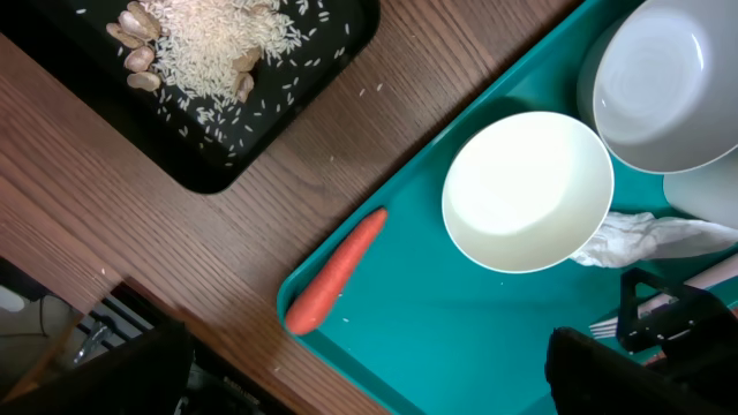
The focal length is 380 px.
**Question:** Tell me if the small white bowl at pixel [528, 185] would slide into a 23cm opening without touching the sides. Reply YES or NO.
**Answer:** YES

